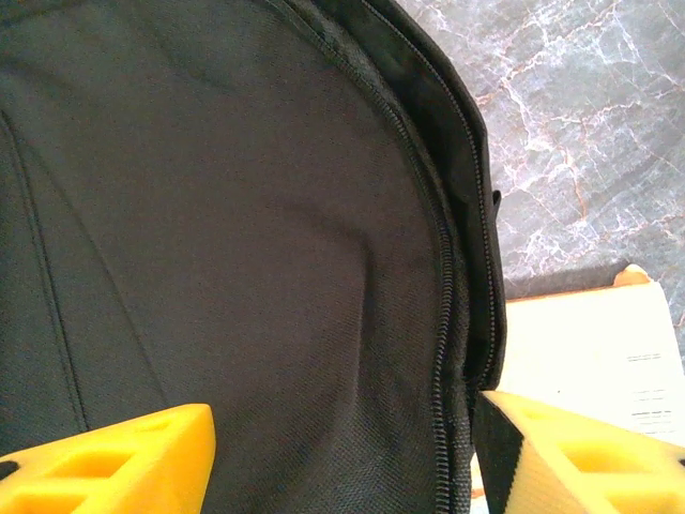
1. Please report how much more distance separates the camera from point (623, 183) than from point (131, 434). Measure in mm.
166 mm
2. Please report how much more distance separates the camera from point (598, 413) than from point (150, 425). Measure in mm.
146 mm
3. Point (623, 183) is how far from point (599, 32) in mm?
88 mm
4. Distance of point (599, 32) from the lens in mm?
241 mm
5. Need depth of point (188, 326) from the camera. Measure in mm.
237 mm
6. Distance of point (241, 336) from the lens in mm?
231 mm
